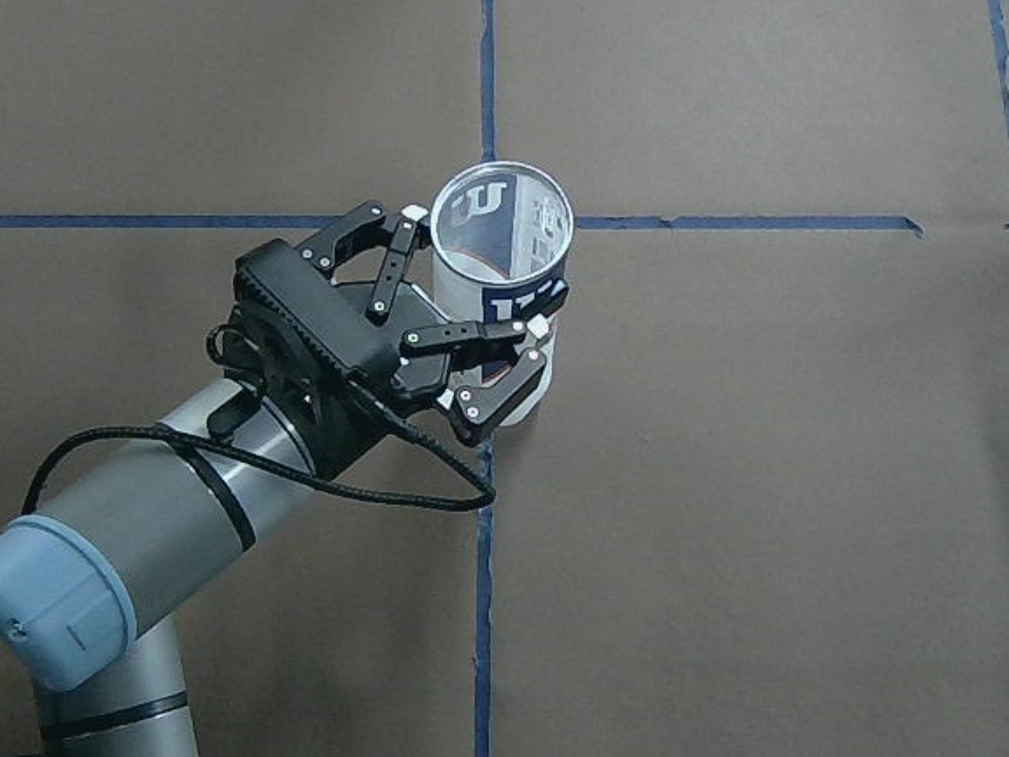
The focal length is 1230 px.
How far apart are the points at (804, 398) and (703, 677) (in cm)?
20.6
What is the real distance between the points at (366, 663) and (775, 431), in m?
0.316
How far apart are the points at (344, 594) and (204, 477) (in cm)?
26.3
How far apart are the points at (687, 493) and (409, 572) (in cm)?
19.4
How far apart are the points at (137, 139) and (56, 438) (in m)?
0.241
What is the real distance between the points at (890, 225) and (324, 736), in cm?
53.5
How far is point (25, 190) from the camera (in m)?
0.901
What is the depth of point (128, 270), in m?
0.884
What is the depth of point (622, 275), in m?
0.884
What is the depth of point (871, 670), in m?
0.789
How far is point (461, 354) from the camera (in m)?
0.658
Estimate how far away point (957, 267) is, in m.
0.893
